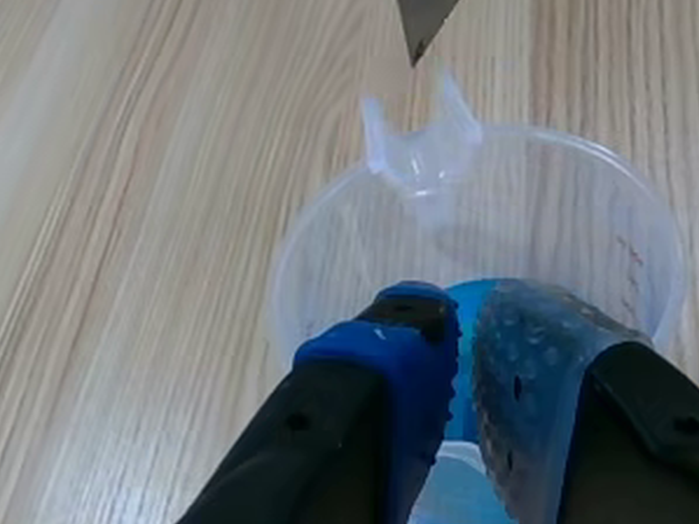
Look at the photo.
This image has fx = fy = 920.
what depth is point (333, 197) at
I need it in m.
0.231 metres.
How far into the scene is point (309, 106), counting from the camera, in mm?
399 millimetres.
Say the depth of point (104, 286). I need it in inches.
14.1 inches.
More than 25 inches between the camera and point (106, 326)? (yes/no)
No.
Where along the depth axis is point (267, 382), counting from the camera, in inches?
12.1 inches.
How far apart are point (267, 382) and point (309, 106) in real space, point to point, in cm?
14.0 centimetres.
